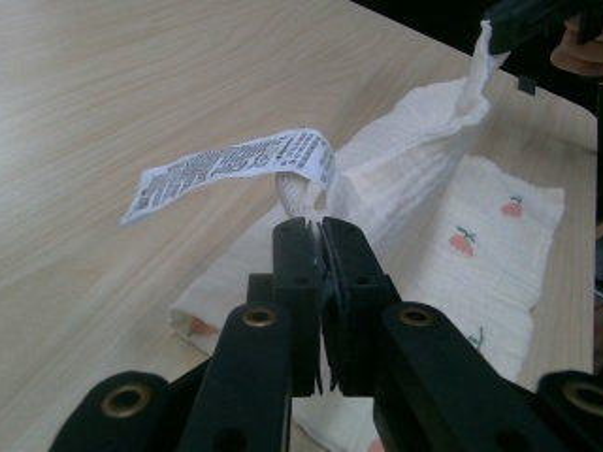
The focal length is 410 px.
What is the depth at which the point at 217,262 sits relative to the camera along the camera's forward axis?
21.7 centimetres

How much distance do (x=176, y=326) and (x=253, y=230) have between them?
0.245 feet

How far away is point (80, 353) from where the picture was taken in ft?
0.55

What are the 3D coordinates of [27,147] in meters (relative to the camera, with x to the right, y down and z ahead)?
(-0.166, -0.047, 0.236)

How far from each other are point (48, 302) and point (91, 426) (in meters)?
0.16

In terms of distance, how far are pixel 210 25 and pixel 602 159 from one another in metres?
0.42

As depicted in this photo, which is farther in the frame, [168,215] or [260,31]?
[260,31]

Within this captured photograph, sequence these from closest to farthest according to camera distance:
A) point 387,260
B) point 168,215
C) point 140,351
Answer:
point 140,351
point 168,215
point 387,260

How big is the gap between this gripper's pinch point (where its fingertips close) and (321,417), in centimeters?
10.1

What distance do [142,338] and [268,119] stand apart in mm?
200

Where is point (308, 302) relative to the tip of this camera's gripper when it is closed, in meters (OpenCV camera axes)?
(-0.001, 0.007, -0.036)

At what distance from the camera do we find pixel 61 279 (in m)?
0.19

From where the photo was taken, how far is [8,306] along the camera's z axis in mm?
173

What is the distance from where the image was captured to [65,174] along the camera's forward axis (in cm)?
23.0

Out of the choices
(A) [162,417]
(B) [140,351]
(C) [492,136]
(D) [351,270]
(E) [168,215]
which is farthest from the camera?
(C) [492,136]

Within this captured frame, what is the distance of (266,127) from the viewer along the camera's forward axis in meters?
0.31

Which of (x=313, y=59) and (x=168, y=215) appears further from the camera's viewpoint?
(x=313, y=59)

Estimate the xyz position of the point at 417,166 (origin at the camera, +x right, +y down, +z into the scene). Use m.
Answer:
(0.049, -0.025, 0.178)

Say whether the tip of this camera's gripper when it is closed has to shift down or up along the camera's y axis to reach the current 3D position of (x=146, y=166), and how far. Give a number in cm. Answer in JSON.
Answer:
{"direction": "up", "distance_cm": 4.5}

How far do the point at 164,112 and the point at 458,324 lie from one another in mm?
241

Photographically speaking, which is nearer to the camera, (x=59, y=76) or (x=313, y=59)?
(x=59, y=76)

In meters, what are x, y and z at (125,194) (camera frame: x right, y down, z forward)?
(-0.103, -0.018, 0.233)

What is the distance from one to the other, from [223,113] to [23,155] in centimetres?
13.8

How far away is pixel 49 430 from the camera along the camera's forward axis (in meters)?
0.15

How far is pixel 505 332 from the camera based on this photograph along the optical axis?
0.783 ft

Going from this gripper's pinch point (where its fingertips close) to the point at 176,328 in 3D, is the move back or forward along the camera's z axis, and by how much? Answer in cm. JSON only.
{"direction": "forward", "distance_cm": 7.4}

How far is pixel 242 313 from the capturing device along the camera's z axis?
7.1 centimetres
